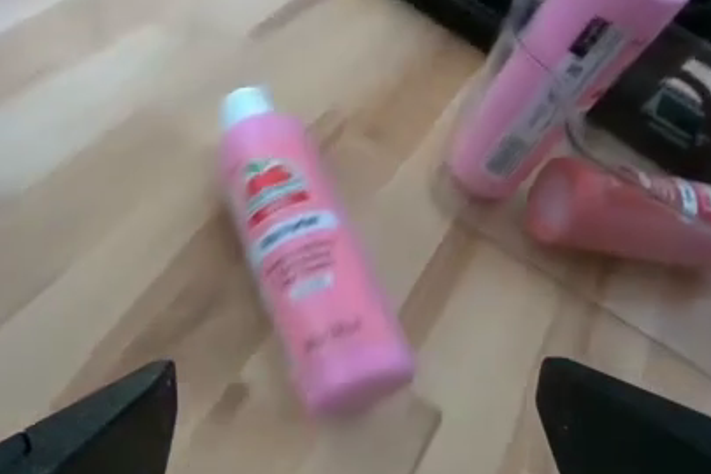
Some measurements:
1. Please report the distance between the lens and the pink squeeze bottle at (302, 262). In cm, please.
22.9 cm
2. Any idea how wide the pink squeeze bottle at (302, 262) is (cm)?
4.5 cm
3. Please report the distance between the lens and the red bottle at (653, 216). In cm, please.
30.7 cm
